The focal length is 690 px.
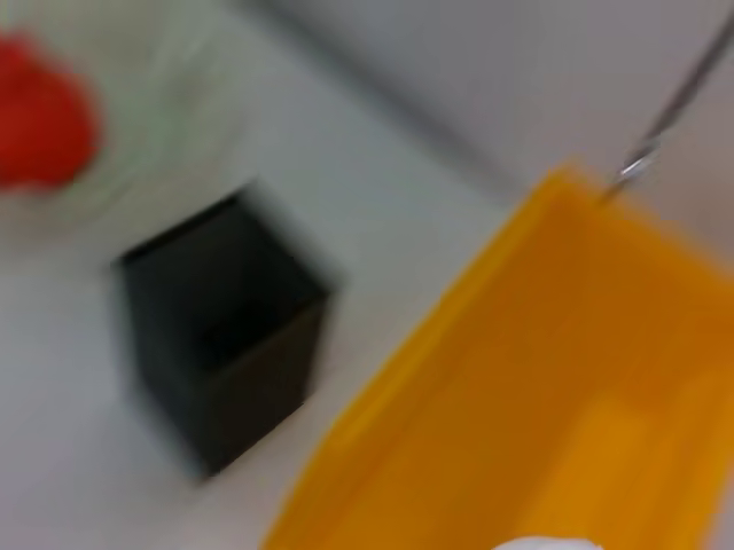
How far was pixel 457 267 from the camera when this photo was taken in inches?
18.35

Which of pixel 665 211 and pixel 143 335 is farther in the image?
pixel 665 211

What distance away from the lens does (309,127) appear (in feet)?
1.696

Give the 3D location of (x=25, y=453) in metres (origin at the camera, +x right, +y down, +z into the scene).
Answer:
(-0.175, 0.089, 0.352)

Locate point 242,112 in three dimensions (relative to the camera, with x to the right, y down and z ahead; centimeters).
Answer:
(-9.7, -12.1, 51.4)

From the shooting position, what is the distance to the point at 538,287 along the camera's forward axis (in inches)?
17.98

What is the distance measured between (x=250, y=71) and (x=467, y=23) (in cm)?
17.2

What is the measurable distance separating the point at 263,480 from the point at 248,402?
0.193ft

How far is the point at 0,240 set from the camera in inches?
16.58

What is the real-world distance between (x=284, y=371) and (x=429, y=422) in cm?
10.3

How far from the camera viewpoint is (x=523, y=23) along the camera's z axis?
45.1cm

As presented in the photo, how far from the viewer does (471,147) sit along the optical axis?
0.531 m

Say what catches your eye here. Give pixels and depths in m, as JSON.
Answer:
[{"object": "bin", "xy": [552, 389], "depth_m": 0.422}, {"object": "orange", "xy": [39, 126], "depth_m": 0.404}, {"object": "pen holder", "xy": [223, 344], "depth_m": 0.388}]

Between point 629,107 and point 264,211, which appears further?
point 629,107

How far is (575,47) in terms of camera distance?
440 millimetres

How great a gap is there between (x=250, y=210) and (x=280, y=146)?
0.616 feet

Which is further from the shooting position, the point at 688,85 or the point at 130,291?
the point at 688,85

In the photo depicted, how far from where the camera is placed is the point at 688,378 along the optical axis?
0.418 metres
